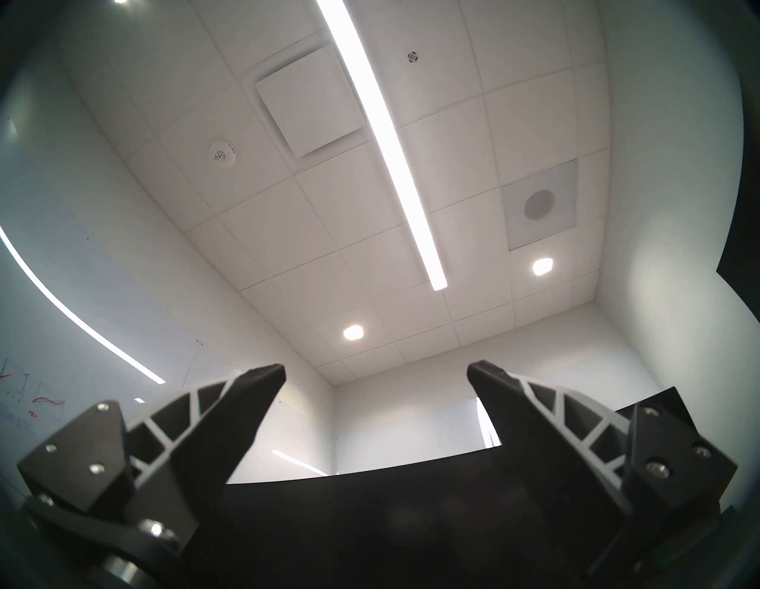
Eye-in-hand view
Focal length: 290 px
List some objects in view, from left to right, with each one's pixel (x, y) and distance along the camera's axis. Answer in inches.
white smoke detector: [221, 154], 62.9 in
white square ceiling panel: [277, 226], 77.0 in
white square ceiling panel: [311, 100], 57.2 in
white square ceiling panel: [331, 330], 107.4 in
white square ceiling panel: [336, 372], 126.3 in
long linear ceiling light: [343, 30], 45.8 in
round recessed ceiling light: [354, 332], 109.6 in
white square ceiling panel: [381, 358], 122.2 in
white square ceiling panel: [419, 53], 53.5 in
white square ceiling panel: [419, 308], 104.4 in
white square ceiling panel: [441, 339], 117.7 in
white square ceiling panel: [489, 323], 113.9 in
white square ceiling panel: [533, 122], 64.3 in
round recessed ceiling light: [539, 205], 80.2 in
white square ceiling panel: [539, 305], 110.2 in
white square ceiling panel: [541, 205], 80.3 in
round recessed ceiling light: [541, 266], 96.2 in
white square ceiling panel: [560, 247], 91.6 in

